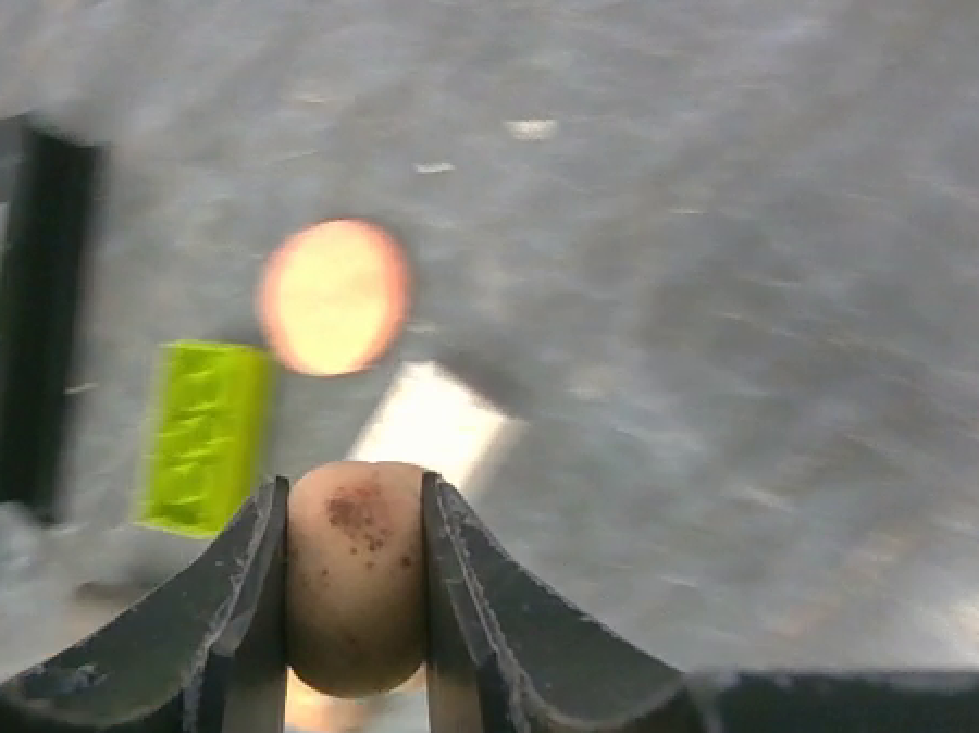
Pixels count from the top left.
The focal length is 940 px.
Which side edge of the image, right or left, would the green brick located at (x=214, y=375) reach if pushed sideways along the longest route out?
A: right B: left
A: right
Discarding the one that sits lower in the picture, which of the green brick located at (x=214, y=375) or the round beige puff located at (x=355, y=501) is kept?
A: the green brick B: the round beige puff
A: the green brick
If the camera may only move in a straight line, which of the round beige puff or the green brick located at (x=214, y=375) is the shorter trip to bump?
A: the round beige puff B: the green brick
A: the round beige puff
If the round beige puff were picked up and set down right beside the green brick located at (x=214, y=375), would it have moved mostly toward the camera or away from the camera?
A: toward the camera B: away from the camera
B: away from the camera
